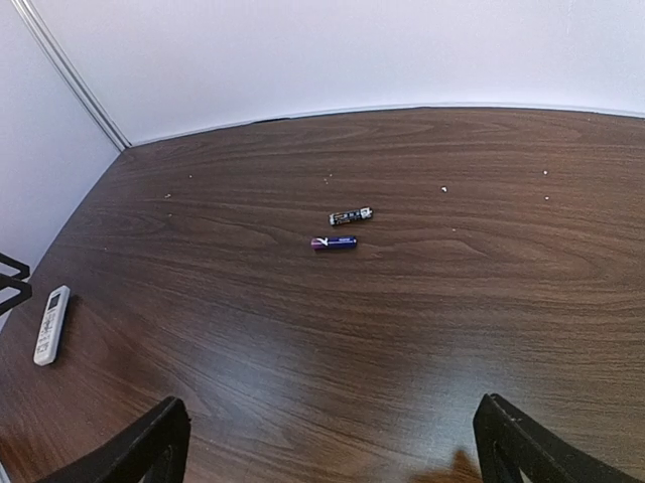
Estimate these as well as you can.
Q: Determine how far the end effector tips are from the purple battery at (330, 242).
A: Around 241 millimetres
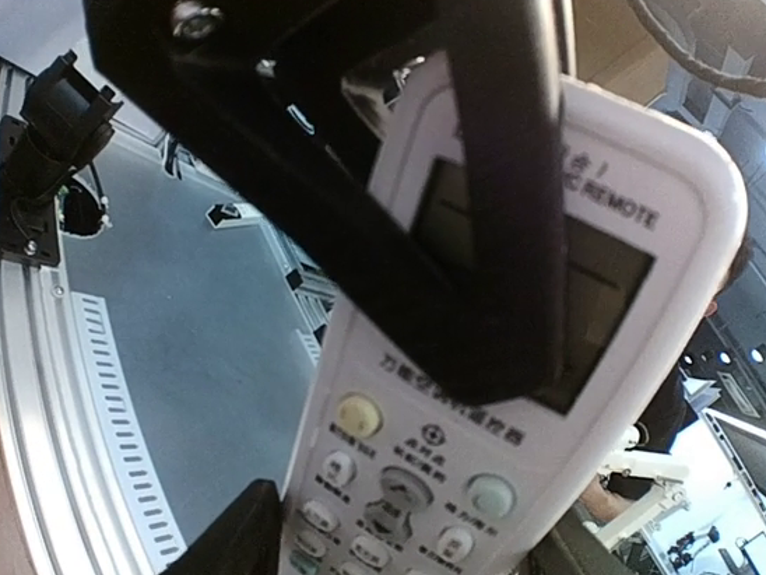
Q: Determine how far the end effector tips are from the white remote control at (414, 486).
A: Around 23 millimetres
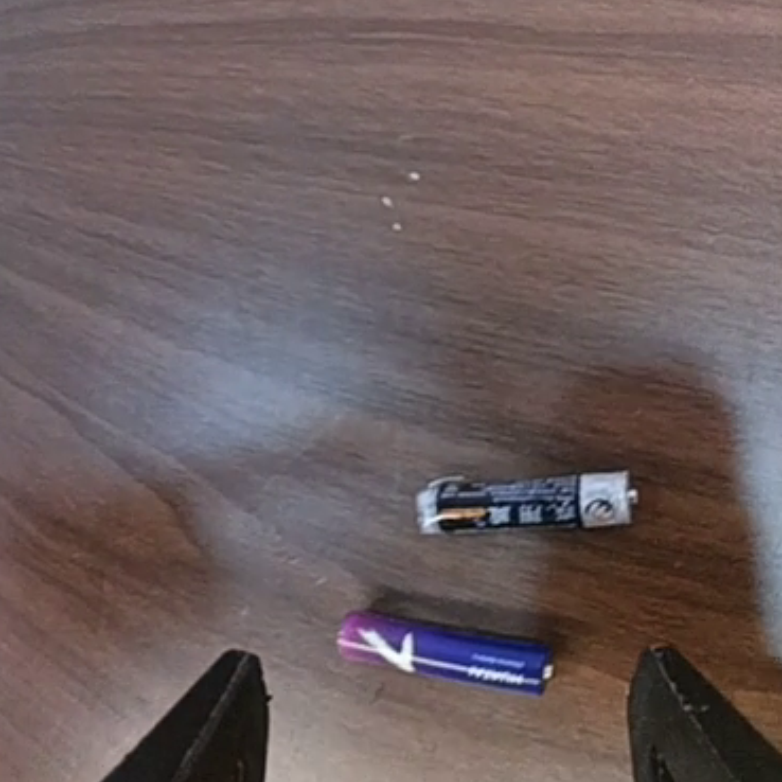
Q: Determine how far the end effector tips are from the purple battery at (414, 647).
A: Around 41 millimetres
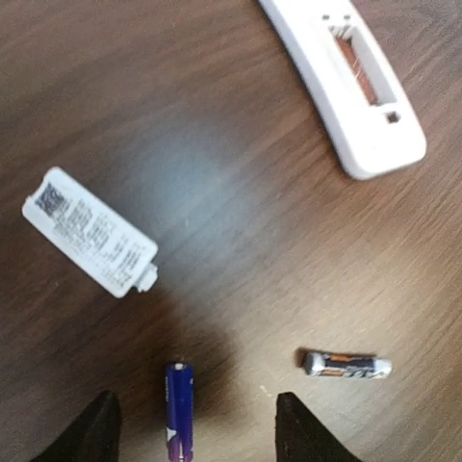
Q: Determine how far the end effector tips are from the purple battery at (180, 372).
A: Around 21 millimetres
